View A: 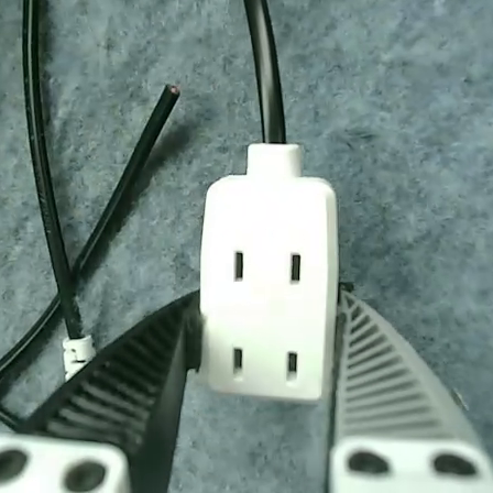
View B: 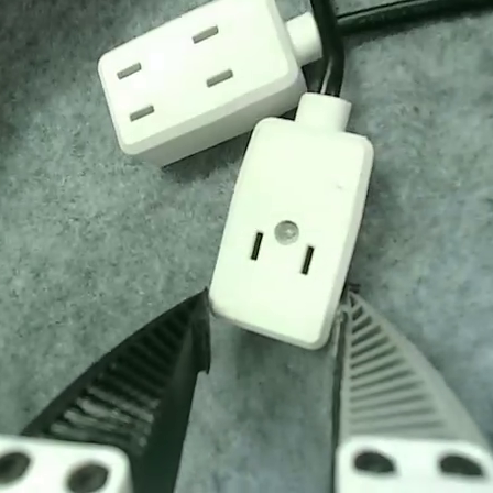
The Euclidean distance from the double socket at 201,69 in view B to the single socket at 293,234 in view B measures 4 centimetres.
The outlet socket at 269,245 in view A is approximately 3 centimetres in width.
